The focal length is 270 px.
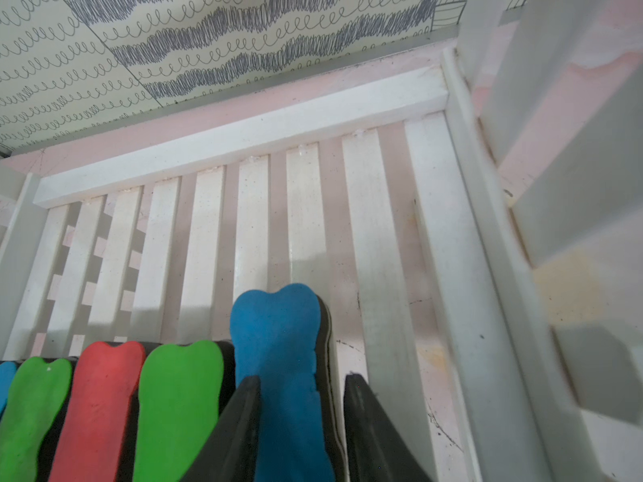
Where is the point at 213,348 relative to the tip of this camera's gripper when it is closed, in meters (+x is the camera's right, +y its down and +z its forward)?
(-0.036, -0.009, 0.009)

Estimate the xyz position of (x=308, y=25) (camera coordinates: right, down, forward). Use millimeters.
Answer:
(-17, -250, 330)

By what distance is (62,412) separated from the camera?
0.361ft

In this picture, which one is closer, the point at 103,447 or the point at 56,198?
the point at 103,447

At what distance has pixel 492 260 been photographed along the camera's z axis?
0.110 metres

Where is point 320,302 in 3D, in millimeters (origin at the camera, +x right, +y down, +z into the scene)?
(-1, 22, 105)

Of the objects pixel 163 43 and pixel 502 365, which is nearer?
pixel 502 365

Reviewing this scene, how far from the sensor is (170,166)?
158 millimetres

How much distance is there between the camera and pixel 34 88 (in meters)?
0.379

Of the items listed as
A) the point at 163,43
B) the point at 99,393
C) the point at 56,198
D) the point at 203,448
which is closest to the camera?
the point at 203,448

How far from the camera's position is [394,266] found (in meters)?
0.120

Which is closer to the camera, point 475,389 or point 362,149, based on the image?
point 475,389

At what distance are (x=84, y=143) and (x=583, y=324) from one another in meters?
0.595

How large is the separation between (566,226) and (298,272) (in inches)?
3.67

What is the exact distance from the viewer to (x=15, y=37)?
1.025 feet

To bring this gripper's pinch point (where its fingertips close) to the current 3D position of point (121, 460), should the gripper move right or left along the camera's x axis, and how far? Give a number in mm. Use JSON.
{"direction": "left", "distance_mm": 69}

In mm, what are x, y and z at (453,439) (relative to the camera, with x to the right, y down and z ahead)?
(93, 132, 203)

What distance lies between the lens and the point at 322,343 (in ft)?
0.324

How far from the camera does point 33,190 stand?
0.576 ft

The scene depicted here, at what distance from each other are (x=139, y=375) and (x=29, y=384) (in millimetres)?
63

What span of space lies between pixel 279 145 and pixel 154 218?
88 millimetres

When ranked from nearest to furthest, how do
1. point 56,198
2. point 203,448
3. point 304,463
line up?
point 203,448 < point 304,463 < point 56,198

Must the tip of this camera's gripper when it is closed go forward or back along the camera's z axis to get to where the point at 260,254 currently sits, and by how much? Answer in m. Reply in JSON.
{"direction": "forward", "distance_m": 0.040}

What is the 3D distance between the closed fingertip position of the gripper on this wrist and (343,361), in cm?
14.6

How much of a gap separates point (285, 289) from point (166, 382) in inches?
2.29

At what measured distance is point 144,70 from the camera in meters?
0.365

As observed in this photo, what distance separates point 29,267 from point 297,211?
19.1 cm
